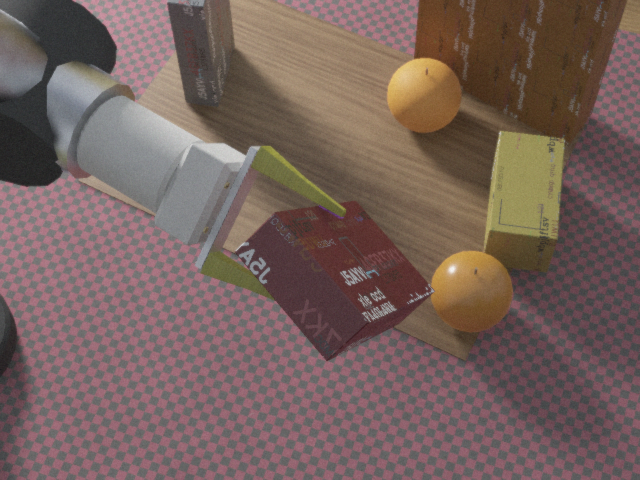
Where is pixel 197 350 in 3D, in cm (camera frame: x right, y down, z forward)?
(-12.1, 10.9, 115.5)

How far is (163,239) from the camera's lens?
1.220 meters

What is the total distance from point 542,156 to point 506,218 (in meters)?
0.084

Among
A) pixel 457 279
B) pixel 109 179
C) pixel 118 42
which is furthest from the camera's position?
pixel 118 42

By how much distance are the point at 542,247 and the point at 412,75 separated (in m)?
0.232

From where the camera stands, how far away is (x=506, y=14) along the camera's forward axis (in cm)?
116.7

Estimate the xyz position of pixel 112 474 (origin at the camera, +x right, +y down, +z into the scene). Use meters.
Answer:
(-0.194, 0.219, 1.093)

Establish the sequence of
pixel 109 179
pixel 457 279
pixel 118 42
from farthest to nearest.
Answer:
pixel 118 42 → pixel 457 279 → pixel 109 179

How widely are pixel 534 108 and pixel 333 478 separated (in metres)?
0.454

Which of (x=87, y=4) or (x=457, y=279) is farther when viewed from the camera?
(x=87, y=4)

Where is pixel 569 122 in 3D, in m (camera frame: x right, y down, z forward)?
(0.263, -0.124, 1.234)

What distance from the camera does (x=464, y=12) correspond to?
1.205 meters

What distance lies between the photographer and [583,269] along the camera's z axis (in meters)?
1.194

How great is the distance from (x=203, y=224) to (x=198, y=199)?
0.017 m

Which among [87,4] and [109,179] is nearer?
[109,179]

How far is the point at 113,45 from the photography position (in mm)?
861

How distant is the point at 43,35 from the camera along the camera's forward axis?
814 millimetres

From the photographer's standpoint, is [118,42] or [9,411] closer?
[9,411]

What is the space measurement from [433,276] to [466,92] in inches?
10.42

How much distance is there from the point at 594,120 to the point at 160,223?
25.81 inches

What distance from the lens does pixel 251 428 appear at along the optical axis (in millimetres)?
1114

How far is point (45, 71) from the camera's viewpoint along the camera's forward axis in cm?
80.5

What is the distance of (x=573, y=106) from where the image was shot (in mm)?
1210
